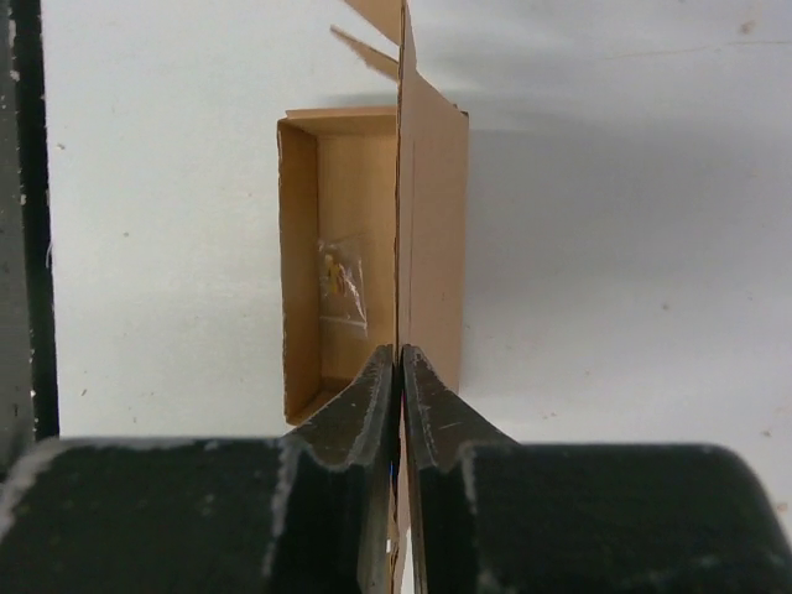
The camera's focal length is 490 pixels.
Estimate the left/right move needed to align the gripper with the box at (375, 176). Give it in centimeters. Left 1.2 centimeters
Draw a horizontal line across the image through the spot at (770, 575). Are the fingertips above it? Yes
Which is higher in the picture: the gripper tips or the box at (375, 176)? The box at (375, 176)
